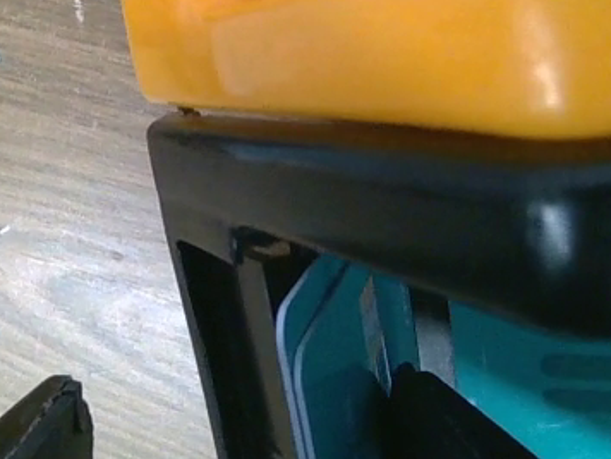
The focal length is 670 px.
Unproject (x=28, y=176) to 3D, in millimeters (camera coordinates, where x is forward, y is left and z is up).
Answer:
(126, 54, 10)

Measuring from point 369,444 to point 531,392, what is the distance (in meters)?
0.032

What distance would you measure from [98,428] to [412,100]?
11.9cm

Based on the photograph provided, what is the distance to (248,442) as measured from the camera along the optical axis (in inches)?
3.23

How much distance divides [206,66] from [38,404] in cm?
4.7

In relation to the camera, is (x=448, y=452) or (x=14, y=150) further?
(x=14, y=150)

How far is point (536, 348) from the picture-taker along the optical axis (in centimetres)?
10.3

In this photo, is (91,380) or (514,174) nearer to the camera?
(514,174)

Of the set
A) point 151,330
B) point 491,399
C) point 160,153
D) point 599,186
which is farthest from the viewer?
point 151,330

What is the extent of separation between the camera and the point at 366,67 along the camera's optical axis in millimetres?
48

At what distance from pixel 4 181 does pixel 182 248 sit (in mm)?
66

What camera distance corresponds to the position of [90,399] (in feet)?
0.456

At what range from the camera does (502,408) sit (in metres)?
0.107

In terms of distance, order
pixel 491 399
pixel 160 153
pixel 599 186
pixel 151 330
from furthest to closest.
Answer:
pixel 151 330, pixel 491 399, pixel 160 153, pixel 599 186

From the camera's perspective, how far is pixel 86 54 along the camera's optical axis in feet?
0.383

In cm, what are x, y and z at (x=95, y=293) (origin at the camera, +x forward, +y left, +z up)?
(13.1, 4.2, -1.3)

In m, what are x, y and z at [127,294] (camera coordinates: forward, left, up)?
(0.130, 0.035, -0.013)

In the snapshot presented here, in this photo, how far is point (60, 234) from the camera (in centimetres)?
12.8

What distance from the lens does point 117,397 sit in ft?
0.452

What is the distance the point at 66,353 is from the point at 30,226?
0.091 feet

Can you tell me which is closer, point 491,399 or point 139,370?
point 491,399

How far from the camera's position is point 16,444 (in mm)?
71

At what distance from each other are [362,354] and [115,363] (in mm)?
70
